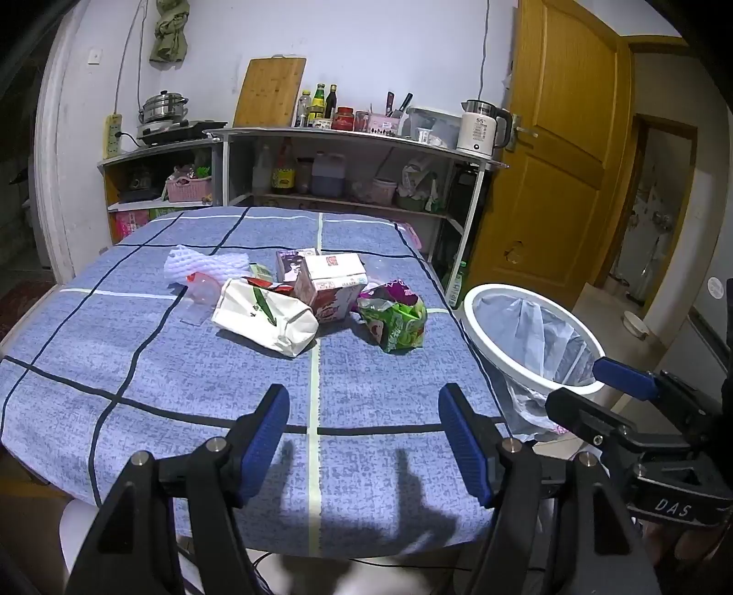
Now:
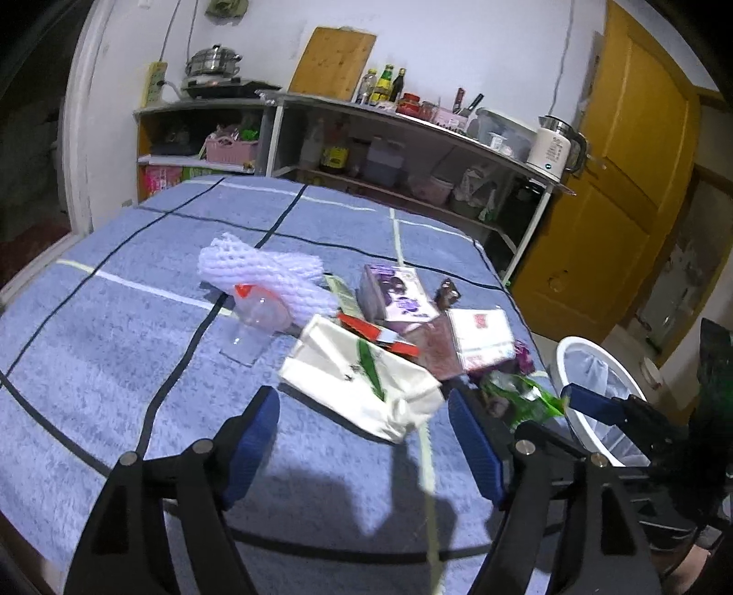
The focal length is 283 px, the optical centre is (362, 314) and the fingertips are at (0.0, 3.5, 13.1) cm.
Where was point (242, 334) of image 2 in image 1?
[195, 309]
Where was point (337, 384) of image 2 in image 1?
[246, 319]
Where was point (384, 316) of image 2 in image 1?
[283, 279]
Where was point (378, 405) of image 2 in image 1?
[272, 329]
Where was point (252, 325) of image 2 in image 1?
[201, 303]
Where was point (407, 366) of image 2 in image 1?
[285, 299]
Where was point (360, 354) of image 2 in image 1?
[256, 297]
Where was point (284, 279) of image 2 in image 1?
[215, 265]
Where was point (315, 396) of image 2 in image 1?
[234, 329]
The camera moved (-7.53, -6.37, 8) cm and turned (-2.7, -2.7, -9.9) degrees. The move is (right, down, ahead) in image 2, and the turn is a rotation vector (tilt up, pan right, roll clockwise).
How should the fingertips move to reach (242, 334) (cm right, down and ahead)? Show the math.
Match in image 1: (195, 309)
Lens distortion: too large to triangulate
Estimated depth ≈ 19.7 cm
Right of the camera ≈ -8.9 cm
Down from the camera ≈ 1.5 cm
Offset = (right, down, depth) − fingertips = (-8.9, 1.5, 19.7) − (0.0, 3.5, 13.1) = (-8.9, -2.0, 6.6) cm
Between the fingers? no
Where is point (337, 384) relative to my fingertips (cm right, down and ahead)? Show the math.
Match in image 1: (246, 319)
Lens distortion: small
With the camera's turn undone = (246, 319) rotated by (2.7, 2.7, 9.9) degrees = (263, 287)
Shift in y = 287 − 384 = -97 px
Pixels from centre = 287 − 314 = -27 px
Depth = (focal length × move down − pixels from centre × move ahead) ÷ shift = (283 × (-6.37) − (-27) × 8) ÷ (-97) = (-1802.71 − (-216)) ÷ (-97) = -1586.71 ÷ (-97) = 16.4 cm
Right of the camera = (x − centre x) × depth ÷ focal length = (337 − 362) × 16.4 ÷ 283 = -1.4 cm
Down from the camera = (y − centre y) × depth ÷ focal length = (384 − 314) × 16.4 ÷ 283 = 4.1 cm
Offset = (right, down, depth) − fingertips = (-1.4, 4.1, 16.4) − (0.0, 3.5, 13.1) = (-1.4, 0.6, 3.3) cm
Between the fingers? no
